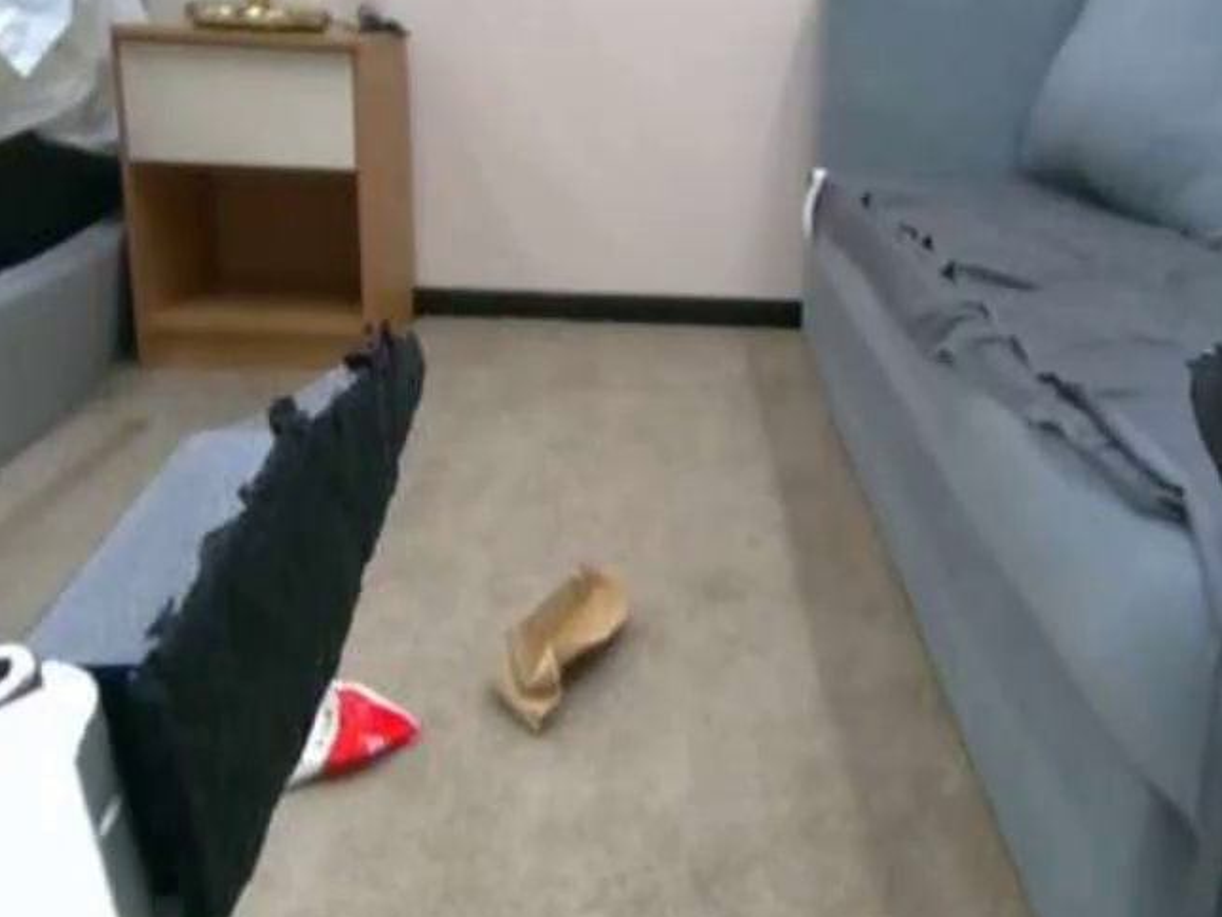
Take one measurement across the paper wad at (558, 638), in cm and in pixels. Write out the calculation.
Real size ≈ 15.5 cm
Opposite edges: (507, 703), (607, 578)
Size in pixels = √((607 − 507)² + (703 − 578)²) = 160 px
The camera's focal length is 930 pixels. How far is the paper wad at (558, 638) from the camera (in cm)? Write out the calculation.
Depth = focal length × real size / size in pixels = 930 × 15.5 / 160 = 90.1 cm
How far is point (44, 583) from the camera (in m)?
1.02
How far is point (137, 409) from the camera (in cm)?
143.8
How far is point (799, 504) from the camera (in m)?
1.32
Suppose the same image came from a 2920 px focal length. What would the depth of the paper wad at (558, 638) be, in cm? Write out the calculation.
Depth = focal length × real size / size in pixels = 2920 × 15.5 / 160 = 282.9 cm
